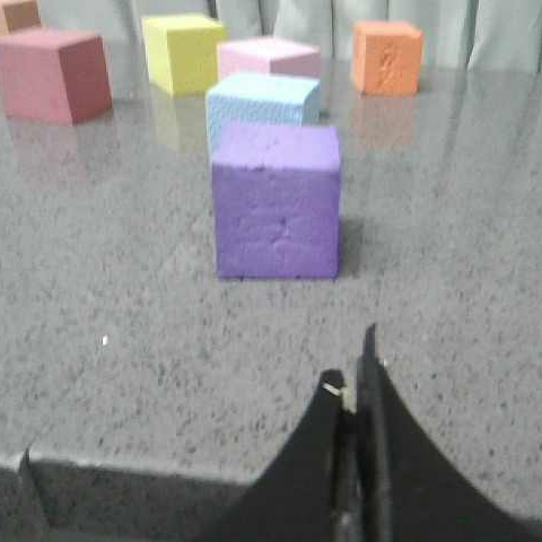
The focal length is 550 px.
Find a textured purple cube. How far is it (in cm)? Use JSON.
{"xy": [276, 172], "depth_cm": 24.8}
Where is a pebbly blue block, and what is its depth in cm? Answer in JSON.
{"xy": [271, 98], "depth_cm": 33.6}
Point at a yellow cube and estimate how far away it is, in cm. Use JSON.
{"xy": [181, 42], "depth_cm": 52.0}
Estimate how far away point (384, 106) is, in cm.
55.0
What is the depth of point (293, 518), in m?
0.066
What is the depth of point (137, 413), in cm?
19.8
